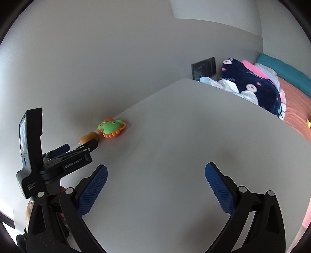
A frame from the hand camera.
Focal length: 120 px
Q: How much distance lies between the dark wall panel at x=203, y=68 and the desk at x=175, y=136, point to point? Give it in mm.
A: 365 millimeters
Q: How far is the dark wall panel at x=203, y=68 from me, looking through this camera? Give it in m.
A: 0.411 meters
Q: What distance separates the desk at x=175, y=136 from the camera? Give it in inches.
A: 8.6 inches
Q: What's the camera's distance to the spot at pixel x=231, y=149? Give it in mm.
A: 169 millimeters
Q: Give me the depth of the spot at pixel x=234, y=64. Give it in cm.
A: 36.1 centimeters
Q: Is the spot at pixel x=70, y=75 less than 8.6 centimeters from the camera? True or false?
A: false
